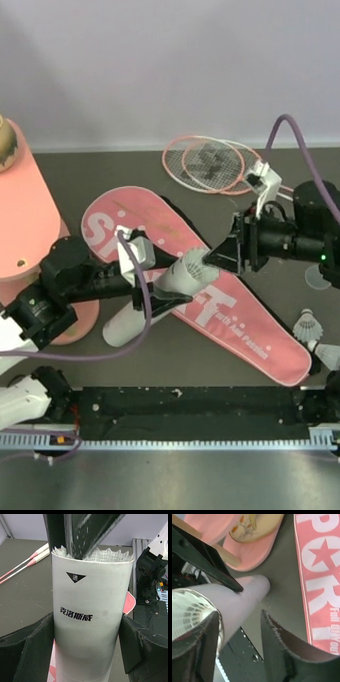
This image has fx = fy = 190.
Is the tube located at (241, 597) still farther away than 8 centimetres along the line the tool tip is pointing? no
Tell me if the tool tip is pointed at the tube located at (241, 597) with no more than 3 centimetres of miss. no
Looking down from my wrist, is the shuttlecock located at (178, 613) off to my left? yes
